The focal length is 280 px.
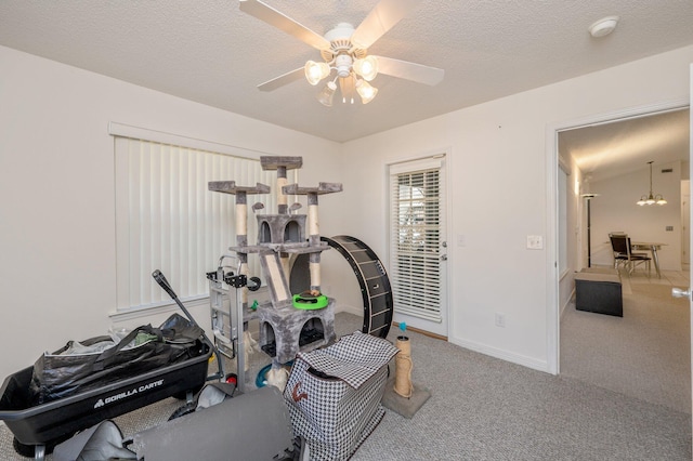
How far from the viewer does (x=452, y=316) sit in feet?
10.1

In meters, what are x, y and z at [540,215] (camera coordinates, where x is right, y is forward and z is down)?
(1.72, 2.51, -0.13)

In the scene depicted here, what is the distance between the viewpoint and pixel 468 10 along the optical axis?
1545mm

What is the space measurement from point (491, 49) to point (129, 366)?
9.69 feet

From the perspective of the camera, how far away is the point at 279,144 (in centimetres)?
344

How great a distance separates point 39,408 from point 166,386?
52cm

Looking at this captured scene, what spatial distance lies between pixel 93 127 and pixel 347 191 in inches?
109

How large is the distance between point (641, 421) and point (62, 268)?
4.12 meters

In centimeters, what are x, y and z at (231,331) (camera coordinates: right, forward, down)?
(-84, 206, 73)

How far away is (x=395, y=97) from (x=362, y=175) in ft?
4.60

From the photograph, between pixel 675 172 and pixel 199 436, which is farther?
pixel 675 172

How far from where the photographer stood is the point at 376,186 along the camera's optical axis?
3.78m

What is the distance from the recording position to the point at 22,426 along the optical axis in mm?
1264

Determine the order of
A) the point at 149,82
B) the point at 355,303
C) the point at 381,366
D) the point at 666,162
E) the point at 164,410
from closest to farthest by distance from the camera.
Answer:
the point at 381,366, the point at 164,410, the point at 149,82, the point at 355,303, the point at 666,162

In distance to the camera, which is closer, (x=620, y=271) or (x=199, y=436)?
(x=199, y=436)

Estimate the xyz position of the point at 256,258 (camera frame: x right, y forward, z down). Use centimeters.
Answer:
(-104, 325, 32)

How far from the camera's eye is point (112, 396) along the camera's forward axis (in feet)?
4.84

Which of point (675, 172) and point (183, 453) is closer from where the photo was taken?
point (183, 453)

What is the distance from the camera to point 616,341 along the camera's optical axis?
306 centimetres

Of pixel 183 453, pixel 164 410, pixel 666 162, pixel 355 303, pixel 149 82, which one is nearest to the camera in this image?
pixel 183 453

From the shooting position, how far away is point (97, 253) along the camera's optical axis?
2244 mm

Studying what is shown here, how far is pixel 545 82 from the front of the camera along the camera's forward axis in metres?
2.40

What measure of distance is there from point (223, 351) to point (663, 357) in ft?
13.2
